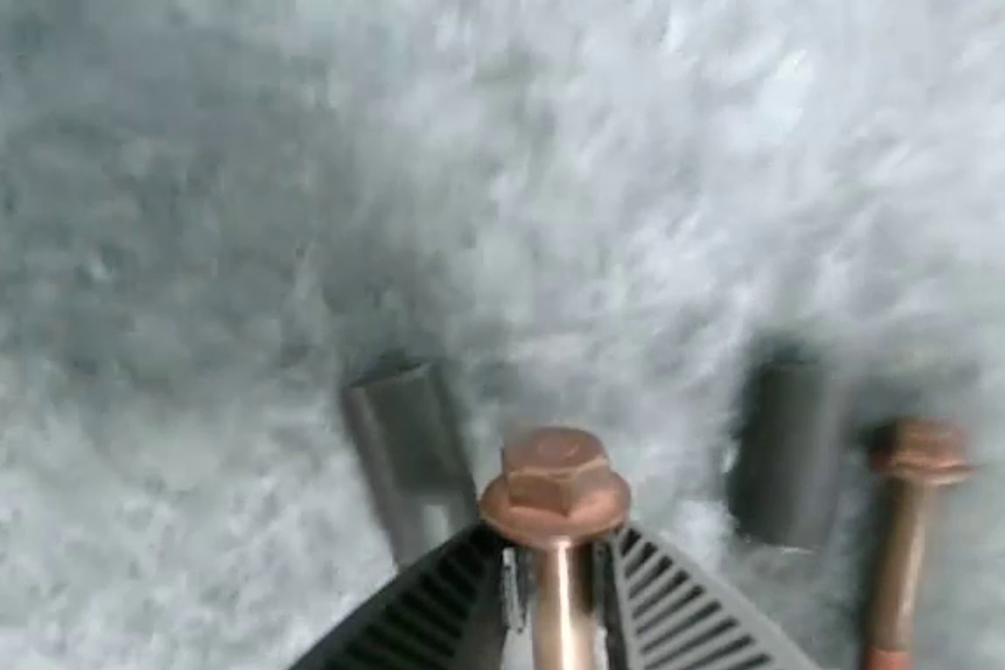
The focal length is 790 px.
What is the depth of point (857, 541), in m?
0.167
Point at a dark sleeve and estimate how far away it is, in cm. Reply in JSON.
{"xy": [408, 446], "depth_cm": 13.4}
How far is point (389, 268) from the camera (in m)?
0.141
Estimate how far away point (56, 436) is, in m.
0.134
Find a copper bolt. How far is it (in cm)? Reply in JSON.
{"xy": [555, 487], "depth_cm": 11.3}
